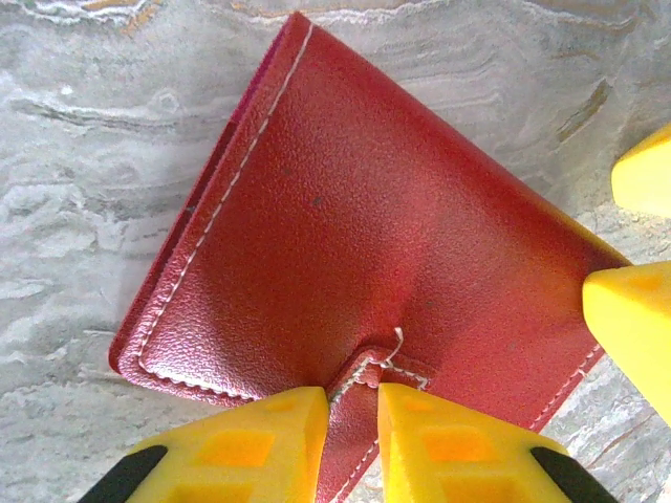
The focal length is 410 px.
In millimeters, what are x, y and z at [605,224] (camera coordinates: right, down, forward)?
(87, -9, 134)

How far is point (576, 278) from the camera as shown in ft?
0.314

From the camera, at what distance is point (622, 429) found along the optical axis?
0.162 m

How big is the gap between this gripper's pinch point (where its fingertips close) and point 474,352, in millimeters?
32

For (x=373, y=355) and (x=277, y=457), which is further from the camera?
(x=373, y=355)

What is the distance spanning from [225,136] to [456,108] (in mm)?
62

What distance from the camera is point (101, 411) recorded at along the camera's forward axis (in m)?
0.089

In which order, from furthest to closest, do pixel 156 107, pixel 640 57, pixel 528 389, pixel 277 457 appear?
pixel 640 57
pixel 528 389
pixel 156 107
pixel 277 457

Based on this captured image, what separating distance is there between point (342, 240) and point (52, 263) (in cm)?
5.7

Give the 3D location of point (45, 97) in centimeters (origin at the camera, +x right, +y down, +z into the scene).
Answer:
(-5.4, -2.8, 7.4)

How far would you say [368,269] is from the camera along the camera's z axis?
0.081 meters

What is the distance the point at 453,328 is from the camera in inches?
3.57

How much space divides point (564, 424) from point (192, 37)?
0.167 metres

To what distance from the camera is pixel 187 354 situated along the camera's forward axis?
7.8 centimetres

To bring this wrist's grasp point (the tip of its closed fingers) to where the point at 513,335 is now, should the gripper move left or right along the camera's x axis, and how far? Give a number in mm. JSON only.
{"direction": "right", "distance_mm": 39}

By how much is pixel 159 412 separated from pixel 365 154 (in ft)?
0.242

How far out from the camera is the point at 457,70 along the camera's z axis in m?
0.103

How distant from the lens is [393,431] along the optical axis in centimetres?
6.8

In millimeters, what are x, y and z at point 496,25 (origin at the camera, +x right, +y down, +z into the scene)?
(40, -58, 104)

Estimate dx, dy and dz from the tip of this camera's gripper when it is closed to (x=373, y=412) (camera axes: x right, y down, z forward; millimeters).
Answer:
(6, 1, 0)

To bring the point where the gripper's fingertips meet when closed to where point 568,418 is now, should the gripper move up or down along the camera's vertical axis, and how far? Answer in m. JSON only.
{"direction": "down", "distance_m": 0.026}

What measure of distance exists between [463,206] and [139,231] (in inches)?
2.61

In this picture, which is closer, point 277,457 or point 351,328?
point 277,457

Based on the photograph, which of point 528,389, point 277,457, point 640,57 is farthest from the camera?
point 640,57

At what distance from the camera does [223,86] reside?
0.084 metres

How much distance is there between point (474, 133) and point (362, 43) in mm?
38

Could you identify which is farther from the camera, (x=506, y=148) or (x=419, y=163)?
(x=506, y=148)
